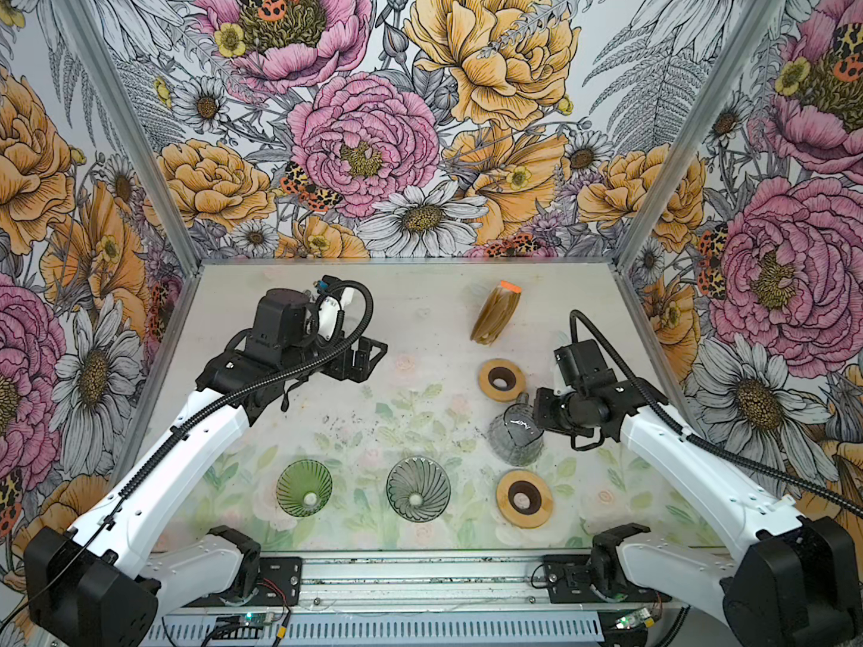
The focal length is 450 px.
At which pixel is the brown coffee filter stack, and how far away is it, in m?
(497, 310), 1.047 m
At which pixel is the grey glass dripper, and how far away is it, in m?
(418, 489), 0.830 m
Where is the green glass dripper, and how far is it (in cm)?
(304, 488), 83.0 cm
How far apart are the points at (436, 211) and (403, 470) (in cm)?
65.6
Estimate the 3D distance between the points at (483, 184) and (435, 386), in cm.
50.4
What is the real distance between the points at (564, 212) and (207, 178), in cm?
90.0
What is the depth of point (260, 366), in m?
0.564
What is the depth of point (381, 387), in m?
0.989
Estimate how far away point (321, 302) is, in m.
0.653
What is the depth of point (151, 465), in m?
0.441
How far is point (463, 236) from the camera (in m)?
1.241
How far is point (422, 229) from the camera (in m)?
1.214
